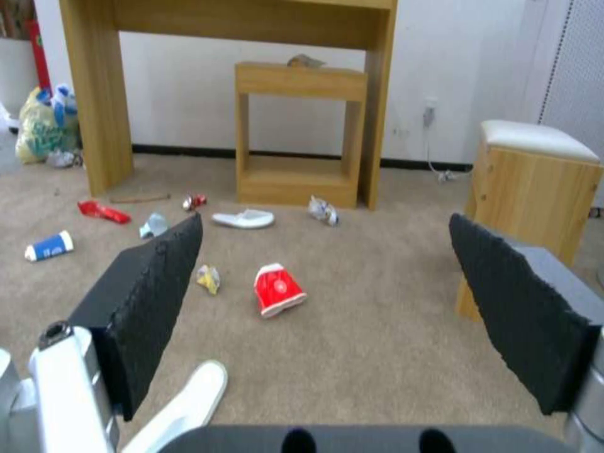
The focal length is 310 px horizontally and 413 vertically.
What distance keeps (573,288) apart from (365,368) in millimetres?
724

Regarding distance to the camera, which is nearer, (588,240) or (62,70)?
(588,240)

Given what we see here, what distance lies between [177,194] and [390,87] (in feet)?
4.565

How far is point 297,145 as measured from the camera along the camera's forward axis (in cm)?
203.1

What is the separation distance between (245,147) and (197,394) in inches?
42.09

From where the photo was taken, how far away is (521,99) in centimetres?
152.0

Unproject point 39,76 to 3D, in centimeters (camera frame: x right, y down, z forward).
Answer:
(-171.9, -73.0, 196.1)

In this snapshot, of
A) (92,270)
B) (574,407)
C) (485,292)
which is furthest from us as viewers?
(92,270)

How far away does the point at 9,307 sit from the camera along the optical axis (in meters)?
0.825

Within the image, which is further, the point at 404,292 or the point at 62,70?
the point at 62,70

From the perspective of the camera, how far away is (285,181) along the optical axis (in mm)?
1470

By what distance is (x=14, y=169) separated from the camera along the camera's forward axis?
1.621 m

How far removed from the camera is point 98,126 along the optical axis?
1.411m

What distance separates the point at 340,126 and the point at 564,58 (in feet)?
3.739

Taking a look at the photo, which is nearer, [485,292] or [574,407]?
[574,407]

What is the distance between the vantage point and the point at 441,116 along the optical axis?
6.615 ft

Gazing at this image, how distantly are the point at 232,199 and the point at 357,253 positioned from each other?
0.679 metres

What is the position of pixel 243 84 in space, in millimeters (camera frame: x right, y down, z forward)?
(-264, -468, 1339)

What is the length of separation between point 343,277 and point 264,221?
0.410 m

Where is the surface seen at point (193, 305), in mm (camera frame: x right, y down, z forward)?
(-321, 176, 886)

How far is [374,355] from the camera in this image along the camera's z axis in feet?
2.576

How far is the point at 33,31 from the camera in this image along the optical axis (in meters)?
1.868

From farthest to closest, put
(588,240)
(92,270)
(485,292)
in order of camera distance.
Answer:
(588,240), (92,270), (485,292)
